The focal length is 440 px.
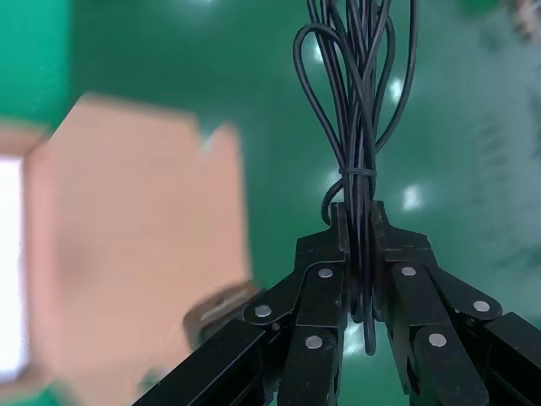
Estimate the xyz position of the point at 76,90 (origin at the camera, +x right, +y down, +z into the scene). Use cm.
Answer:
(-20.0, -11.8, 49.0)

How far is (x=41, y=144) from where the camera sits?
1.428 ft

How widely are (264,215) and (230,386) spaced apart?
1.612 ft

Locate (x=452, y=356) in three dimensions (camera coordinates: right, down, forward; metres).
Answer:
(0.035, 0.030, 0.079)

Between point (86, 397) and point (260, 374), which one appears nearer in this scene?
point (260, 374)

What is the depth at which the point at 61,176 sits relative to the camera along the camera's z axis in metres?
0.425

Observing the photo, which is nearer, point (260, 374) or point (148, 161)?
point (260, 374)

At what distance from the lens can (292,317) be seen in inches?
4.01

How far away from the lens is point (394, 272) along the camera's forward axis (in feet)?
0.361

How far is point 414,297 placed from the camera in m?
0.098

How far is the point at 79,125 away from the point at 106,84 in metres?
0.085

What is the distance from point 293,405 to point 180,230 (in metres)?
0.427

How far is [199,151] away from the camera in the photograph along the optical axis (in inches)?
20.85

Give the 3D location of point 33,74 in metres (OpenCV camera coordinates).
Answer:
(-0.230, -0.126, 0.466)

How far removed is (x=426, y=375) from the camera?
0.252 ft

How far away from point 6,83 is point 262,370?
455mm

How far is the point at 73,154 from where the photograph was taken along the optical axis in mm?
436

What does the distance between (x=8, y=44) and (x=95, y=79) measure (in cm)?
7.9

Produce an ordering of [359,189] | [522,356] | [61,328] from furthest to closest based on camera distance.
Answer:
1. [61,328]
2. [359,189]
3. [522,356]

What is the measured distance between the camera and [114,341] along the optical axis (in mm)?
428

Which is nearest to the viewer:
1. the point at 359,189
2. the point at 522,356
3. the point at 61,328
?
the point at 522,356

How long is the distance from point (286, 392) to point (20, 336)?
0.420m
